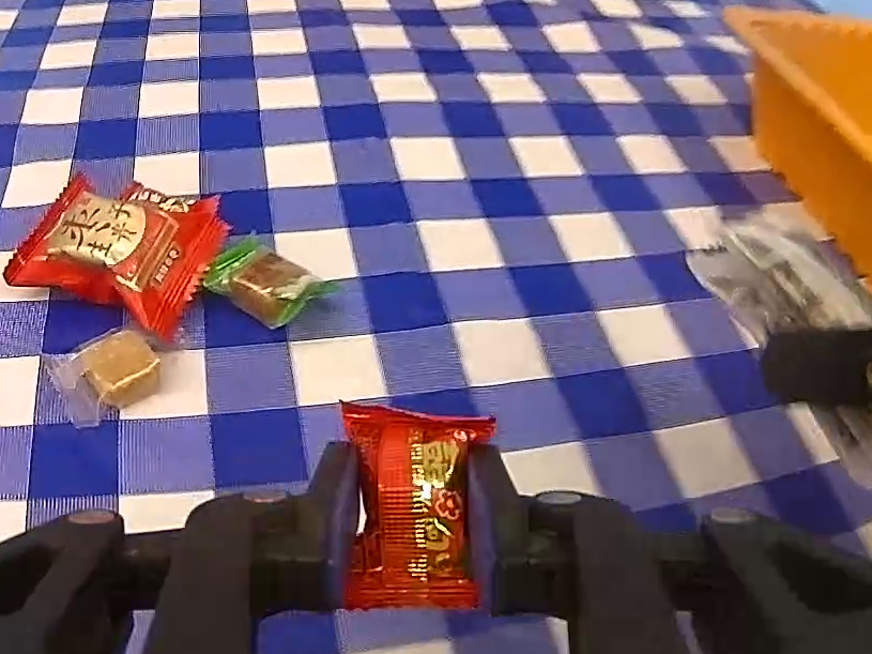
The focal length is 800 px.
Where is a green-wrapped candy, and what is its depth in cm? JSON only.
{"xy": [268, 284], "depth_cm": 26.2}
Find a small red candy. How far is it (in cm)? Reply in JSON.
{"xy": [419, 508], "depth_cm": 14.1}
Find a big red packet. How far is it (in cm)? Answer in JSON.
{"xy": [112, 249], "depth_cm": 24.8}
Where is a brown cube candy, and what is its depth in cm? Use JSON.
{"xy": [118, 369], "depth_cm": 23.2}
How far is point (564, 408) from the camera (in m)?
0.253
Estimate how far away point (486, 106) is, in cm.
38.0
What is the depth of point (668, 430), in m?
0.250
